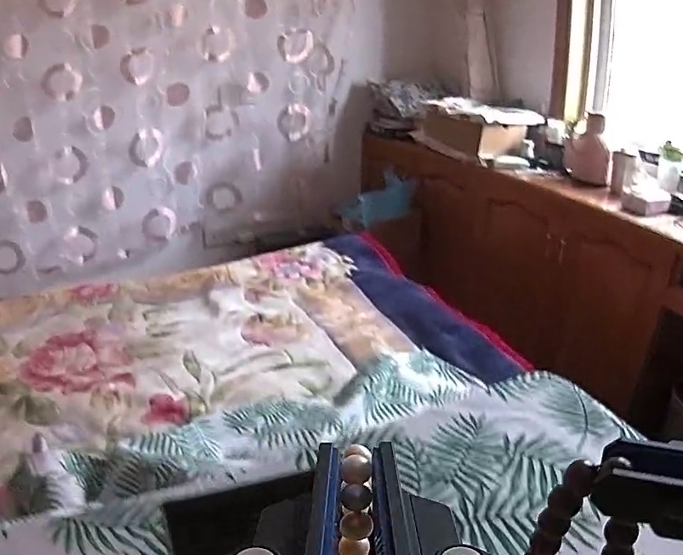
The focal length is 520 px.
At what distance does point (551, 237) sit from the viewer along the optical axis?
1529mm

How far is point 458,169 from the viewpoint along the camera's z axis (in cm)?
184.7

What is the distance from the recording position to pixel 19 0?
1.430 metres

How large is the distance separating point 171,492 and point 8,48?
1843 millimetres

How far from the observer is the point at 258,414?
0.877m

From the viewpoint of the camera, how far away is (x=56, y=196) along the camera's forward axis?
1.777 meters

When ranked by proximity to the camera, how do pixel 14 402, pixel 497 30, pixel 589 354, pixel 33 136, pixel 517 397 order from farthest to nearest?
pixel 497 30 > pixel 33 136 > pixel 589 354 > pixel 14 402 > pixel 517 397

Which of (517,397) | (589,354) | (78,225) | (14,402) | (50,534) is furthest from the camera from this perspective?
(78,225)

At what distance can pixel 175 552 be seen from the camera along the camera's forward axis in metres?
0.279

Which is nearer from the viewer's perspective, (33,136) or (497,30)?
(33,136)

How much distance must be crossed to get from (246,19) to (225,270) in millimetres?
1093

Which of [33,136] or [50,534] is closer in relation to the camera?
[50,534]

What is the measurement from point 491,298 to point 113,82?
1606 millimetres

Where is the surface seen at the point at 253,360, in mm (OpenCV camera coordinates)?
(-181, 169, 1057)

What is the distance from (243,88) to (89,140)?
637 mm

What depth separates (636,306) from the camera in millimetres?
1287

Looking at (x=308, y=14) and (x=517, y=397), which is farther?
(x=308, y=14)

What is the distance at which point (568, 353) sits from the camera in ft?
5.050

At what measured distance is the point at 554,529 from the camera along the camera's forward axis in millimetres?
160

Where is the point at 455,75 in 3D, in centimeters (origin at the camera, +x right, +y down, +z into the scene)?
(49.2, -89.8, 215.2)

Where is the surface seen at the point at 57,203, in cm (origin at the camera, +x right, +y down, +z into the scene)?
(-108.7, -30.7, 178.8)

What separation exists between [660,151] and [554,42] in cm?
66.0

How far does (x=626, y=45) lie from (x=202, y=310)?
1.758 m
